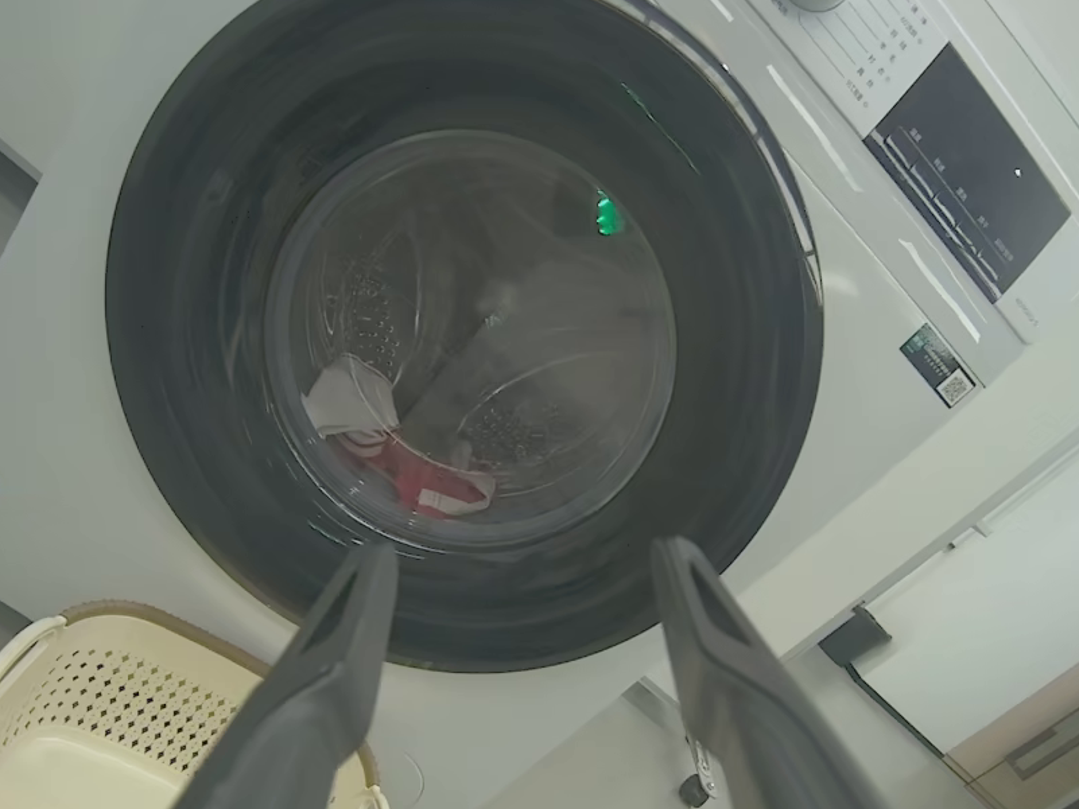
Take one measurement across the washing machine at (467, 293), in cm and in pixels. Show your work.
Physical span ≈ 55.2 cm
Opposite edges: (103, 72), (833, 516)
Span in pixels = √((833 - 103)² + (516 - 72)²) = 854 px
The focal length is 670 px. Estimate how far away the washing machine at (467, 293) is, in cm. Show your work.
Depth = focal length · physical span / span in pixels = 670 · 55.2 / 854 = 43.3 cm
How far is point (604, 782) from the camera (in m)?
1.013
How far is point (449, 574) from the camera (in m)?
0.477
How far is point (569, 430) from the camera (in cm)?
48.6
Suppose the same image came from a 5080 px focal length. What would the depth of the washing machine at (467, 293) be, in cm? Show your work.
Depth = focal length · physical span / span in pixels = 5080 · 55.2 / 854 = 328.4 cm
